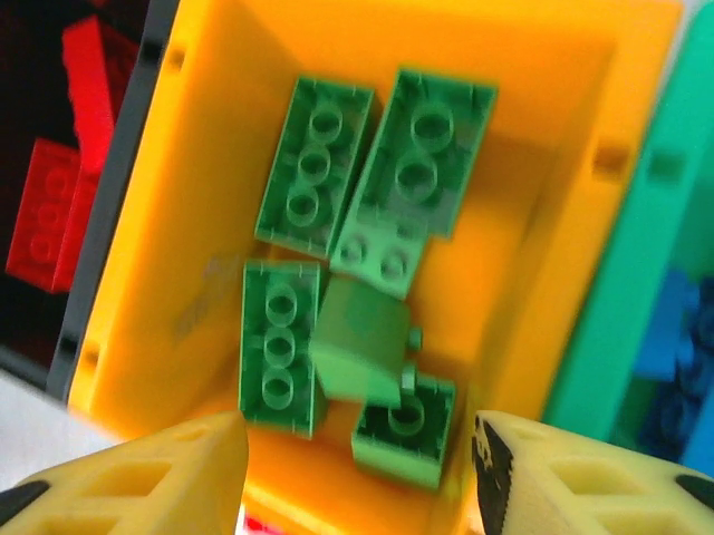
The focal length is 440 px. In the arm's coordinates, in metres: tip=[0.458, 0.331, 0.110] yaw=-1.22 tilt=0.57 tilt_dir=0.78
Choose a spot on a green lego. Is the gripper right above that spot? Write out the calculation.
Green lego: pixel (399, 443)
Where the gripper would land: (402, 380)
Gap right in the image ≈ -0.002 m
Gap up in the image ≈ -0.024 m
Image right, in the arm's axes = (cos(yaw), sin(yaw)) = (cos(-1.22), sin(-1.22)) = (0.344, -0.939)
Image up, in the arm's axes = (-sin(yaw), cos(yaw)) = (0.939, 0.344)
Move = gap right × image right + gap up × image up = -0.002 × (0.344, -0.939) + (-0.024) × (0.939, 0.344) = (-0.023, -0.006) m
Goal = tip + move = (0.458, 0.331) + (-0.023, -0.006) = (0.435, 0.325) m
Length of the move = √((-0.023)² + (-0.006)²) = 0.024 m
Lined up (within 0.02 m)? 0.024 ≥ 0.02, so no
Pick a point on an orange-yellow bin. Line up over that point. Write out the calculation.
Orange-yellow bin: pixel (573, 66)
Where the gripper would land: (402, 380)
Gap right in the image ≈ 0.053 m
Gap up in the image ≈ 0.090 m
Image right, in the arm's axes = (cos(yaw), sin(yaw)) = (cos(-1.22), sin(-1.22)) = (0.344, -0.939)
Image up, in the arm's axes = (-sin(yaw), cos(yaw)) = (0.939, 0.344)
Move = gap right × image right + gap up × image up = 0.053 × (0.344, -0.939) + 0.090 × (0.939, 0.344) = (0.103, -0.019) m
Goal = tip + move = (0.458, 0.331) + (0.103, -0.019) = (0.561, 0.312) m
Length of the move = √(0.103² + (-0.019)²) = 0.105 m
Already lined up (within 0.02 m)? 0.105 ≥ 0.02, so no
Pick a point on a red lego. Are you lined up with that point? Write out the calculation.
Red lego: pixel (50, 184)
Where the gripper would land: (402, 380)
Gap right in the image ≈ -0.161 m
Gap up in the image ≈ 0.082 m
Image right, in the arm's axes = (cos(yaw), sin(yaw)) = (cos(-1.22), sin(-1.22)) = (0.344, -0.939)
Image up, in the arm's axes = (-sin(yaw), cos(yaw)) = (0.939, 0.344)
Move = gap right × image right + gap up × image up = -0.161 × (0.344, -0.939) + 0.082 × (0.939, 0.344) = (0.022, 0.179) m
Goal = tip + move = (0.458, 0.331) + (0.022, 0.179) = (0.480, 0.510) m
Length of the move = √(0.022² + 0.179²) = 0.180 m
Lined up (within 0.02 m)? 0.180 ≥ 0.02, so no
